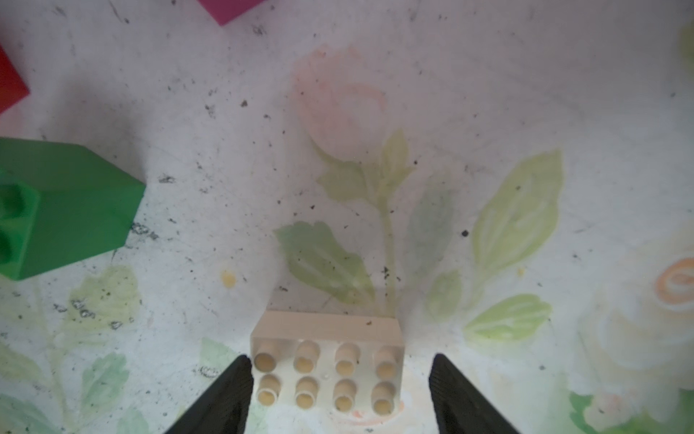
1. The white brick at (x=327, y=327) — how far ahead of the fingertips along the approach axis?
Roughly 14 millimetres.
